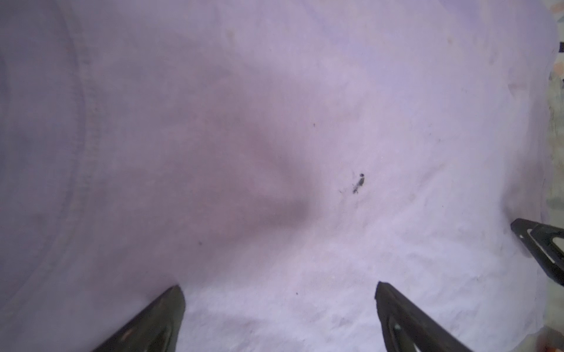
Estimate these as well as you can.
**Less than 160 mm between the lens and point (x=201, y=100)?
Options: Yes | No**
Yes

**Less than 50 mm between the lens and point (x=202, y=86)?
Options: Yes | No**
No

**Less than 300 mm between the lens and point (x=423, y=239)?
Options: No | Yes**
Yes

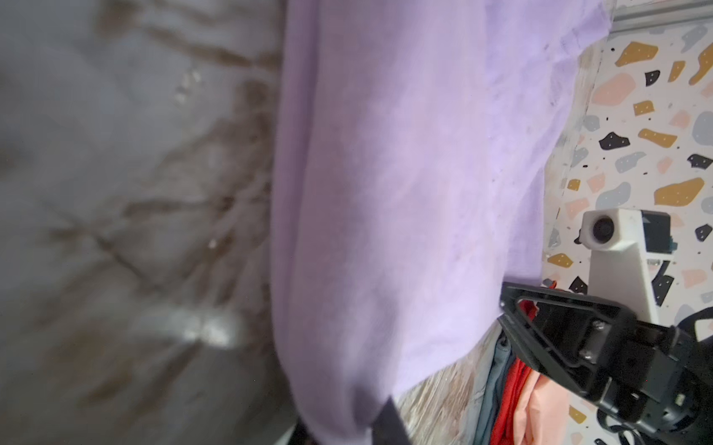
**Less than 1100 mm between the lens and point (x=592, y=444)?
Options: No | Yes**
Yes

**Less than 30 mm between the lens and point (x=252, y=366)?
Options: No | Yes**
No

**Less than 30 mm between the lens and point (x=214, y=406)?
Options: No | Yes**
No

